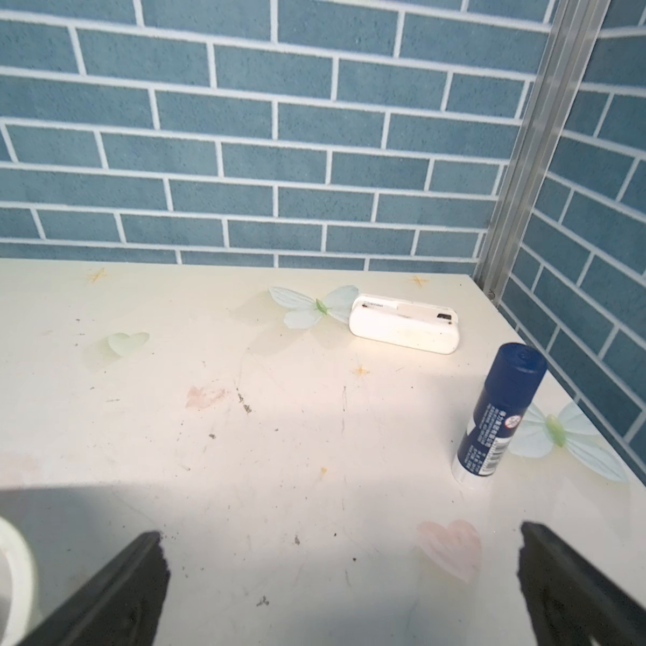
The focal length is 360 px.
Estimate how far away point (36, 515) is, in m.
0.198
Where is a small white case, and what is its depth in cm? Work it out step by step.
Location: (403, 330)
Edge pixels: (350, 313), (459, 333)
Size in pixels = √((459 - 350)² + (333 - 313)²) = 111 px
True size ≈ 10.2 cm
Distance = focal length · true size / size in pixels = 360 · 10.2 / 111 = 33.1 cm
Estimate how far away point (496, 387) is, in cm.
20.1
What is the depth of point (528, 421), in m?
0.288
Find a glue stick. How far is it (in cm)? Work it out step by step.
Location: (494, 413)
Edge pixels: (463, 482), (528, 346)
Size in pixels = √((528 - 463)² + (482 - 346)²) = 151 px
True size ≈ 9.4 cm
Distance = focal length · true size / size in pixels = 360 · 9.4 / 151 = 22.4 cm
